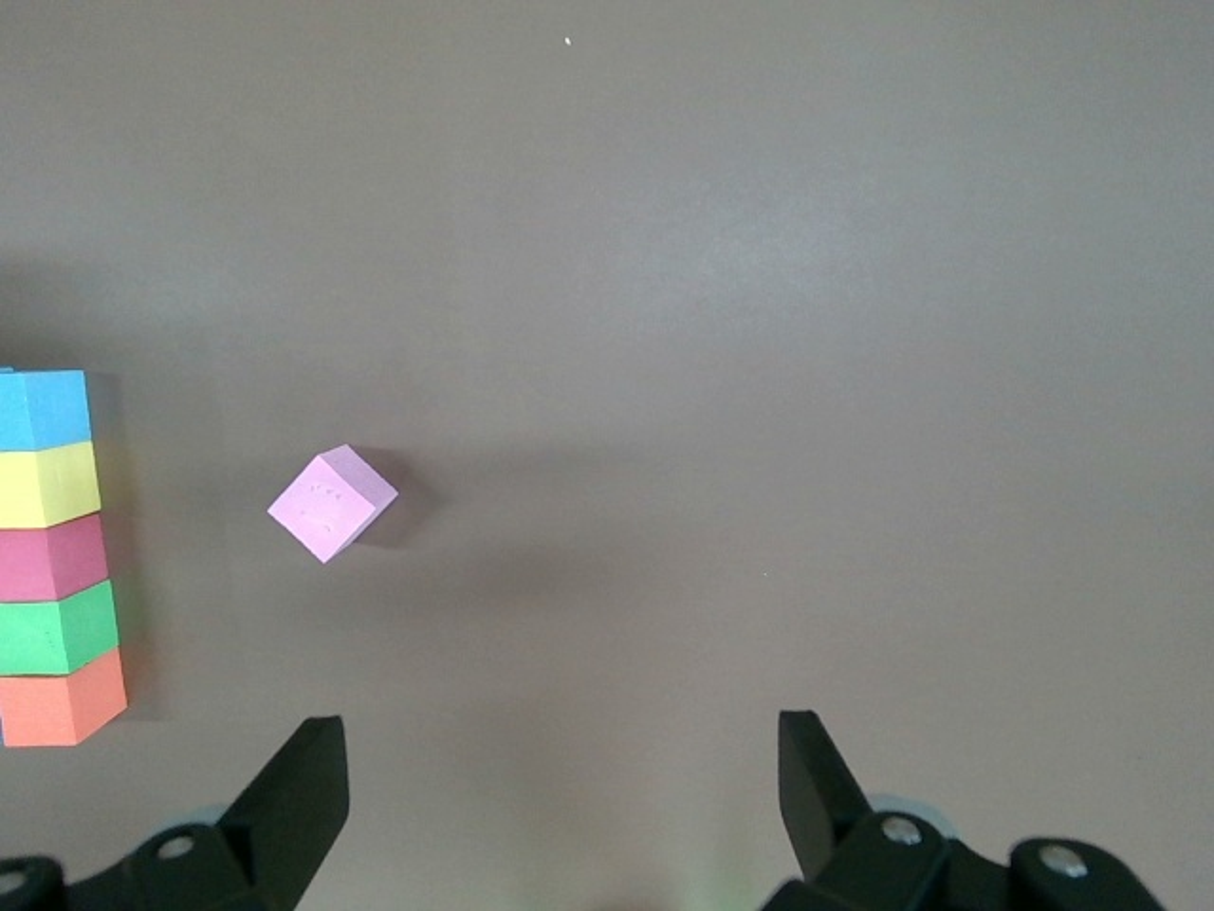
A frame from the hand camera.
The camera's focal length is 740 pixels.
**Question:** If this photo were flipped left-to-right, would the pink cube located at x=338, y=494 be to the left or right of the blue block located at x=44, y=403?
**Answer:** Left

**Question:** Counting pixel rows from the top of the image, which of the blue block located at x=44, y=403 or the red block located at x=48, y=564 has the higher row index?
**Answer:** The red block

**Question:** From the camera, which is not to the left of the other, the pink cube located at x=338, y=494 or the red block located at x=48, y=564?
**Answer:** The pink cube

**Question:** Would a gripper nudging the red block located at x=48, y=564 straight to the image's vertical midline push it left or right?
**Answer:** Right

